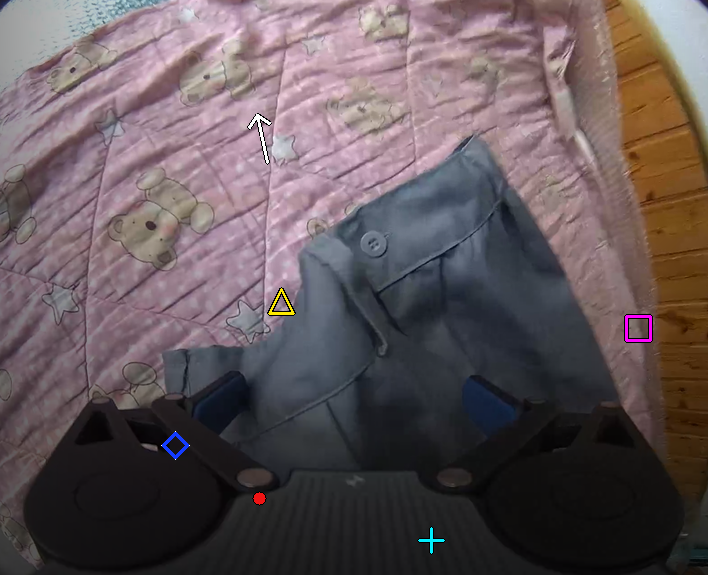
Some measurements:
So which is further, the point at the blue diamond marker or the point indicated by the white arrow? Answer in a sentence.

Of the point at the blue diamond marker and the point indicated by the white arrow, the more remote from the camera is the point indicated by the white arrow.

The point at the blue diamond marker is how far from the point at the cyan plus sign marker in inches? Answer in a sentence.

The point at the blue diamond marker lies at a distance from the point at the cyan plus sign marker of about 2.6 inches.

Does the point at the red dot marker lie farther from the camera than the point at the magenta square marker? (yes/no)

No

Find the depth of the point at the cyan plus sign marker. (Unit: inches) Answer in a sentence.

The distance from the camera to the point at the cyan plus sign marker comes out to 1.6 inches.

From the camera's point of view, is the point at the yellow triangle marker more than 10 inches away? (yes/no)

No

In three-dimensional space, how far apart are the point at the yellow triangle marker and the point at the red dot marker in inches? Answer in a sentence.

Taking depth into account, the point at the yellow triangle marker and the point at the red dot marker are 6.5 inches apart.

